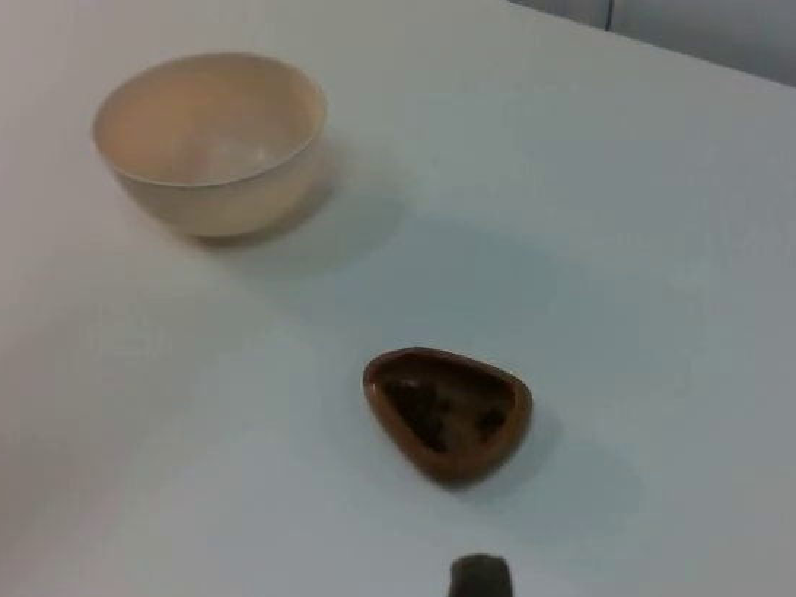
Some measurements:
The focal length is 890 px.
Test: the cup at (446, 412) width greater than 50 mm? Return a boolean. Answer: true
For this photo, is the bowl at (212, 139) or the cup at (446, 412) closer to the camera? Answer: the cup
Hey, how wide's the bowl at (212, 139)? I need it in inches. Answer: approx. 5.4 in
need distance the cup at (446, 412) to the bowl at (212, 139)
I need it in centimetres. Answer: approx. 28.7 cm
